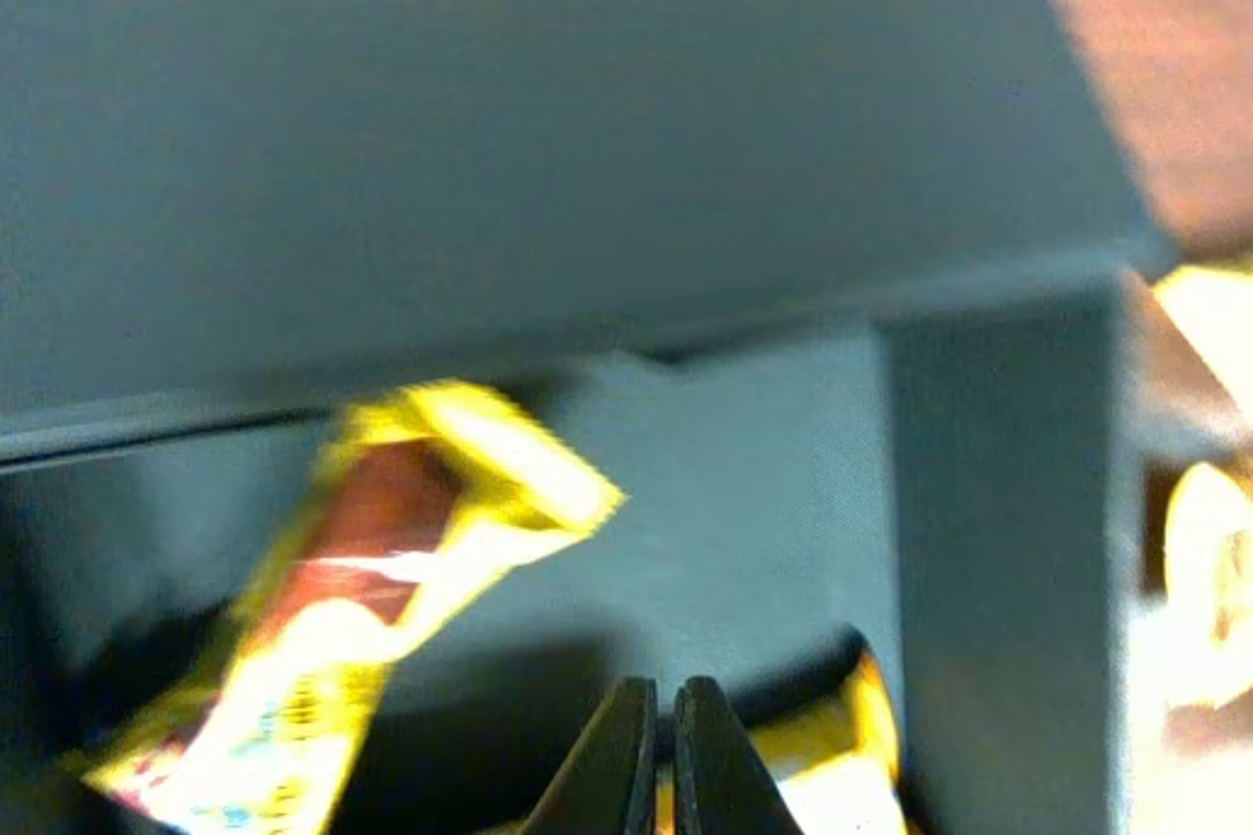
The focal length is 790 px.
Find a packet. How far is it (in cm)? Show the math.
Pixel: (452, 496)
Endpoints: (170, 826), (520, 413)
Span in pixels = √((520 - 170)² + (826 - 413)²) = 541 px
True span ≈ 10.0 cm
Depth = focal length · true span / span in pixels = 790 · 10.0 / 541 = 14.6 cm
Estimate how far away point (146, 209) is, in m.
0.090
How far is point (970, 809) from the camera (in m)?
0.193
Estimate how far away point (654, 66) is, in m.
0.104
